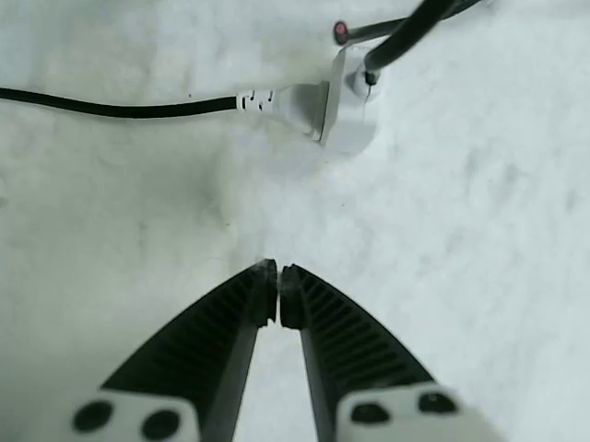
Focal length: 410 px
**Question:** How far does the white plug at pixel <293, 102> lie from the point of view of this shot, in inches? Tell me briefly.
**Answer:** Measured from the camera, the white plug at pixel <293, 102> is 6.8 inches away.

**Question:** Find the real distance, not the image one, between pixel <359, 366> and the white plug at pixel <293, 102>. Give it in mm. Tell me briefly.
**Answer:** Going straight from pixel <359, 366> to the white plug at pixel <293, 102> covers 117 millimetres.

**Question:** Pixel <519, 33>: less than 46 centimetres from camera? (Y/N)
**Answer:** Y

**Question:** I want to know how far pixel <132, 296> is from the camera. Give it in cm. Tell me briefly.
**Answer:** In this image, the depth of pixel <132, 296> is roughly 18.4 centimetres.

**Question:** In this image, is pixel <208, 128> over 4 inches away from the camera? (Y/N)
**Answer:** Y

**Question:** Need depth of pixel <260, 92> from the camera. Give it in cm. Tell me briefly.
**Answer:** Pixel <260, 92> lies at roughly 17.8 centimetres from the camera.

